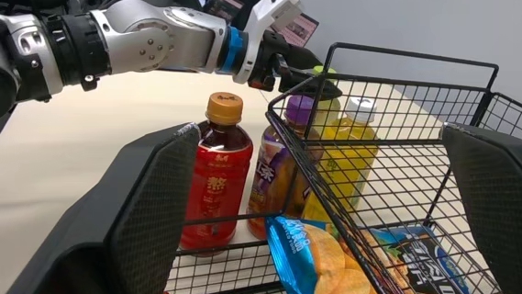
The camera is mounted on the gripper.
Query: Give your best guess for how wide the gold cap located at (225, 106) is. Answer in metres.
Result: 0.029 m
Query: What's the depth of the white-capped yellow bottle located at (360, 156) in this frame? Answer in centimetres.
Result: 35.0 cm
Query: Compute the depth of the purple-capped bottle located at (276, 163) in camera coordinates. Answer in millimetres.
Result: 346 mm
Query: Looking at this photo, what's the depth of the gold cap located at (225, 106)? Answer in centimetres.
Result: 29.5 cm
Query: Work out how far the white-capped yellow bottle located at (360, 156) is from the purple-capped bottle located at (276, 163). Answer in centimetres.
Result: 8.1 cm
